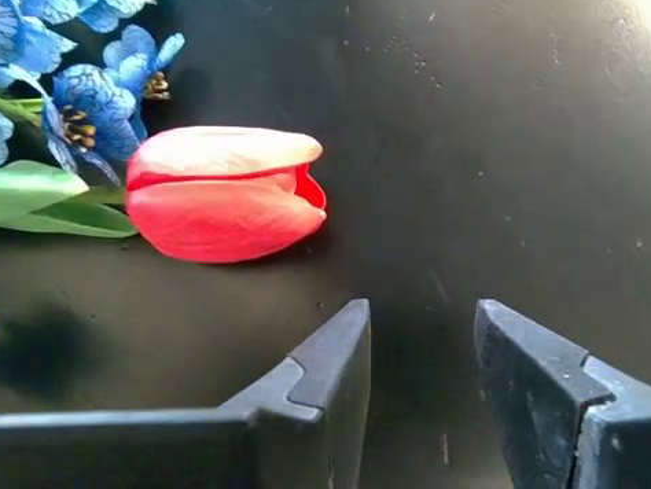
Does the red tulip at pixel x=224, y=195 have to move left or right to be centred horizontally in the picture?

Right.

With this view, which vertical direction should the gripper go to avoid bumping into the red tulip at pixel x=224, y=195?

Down.

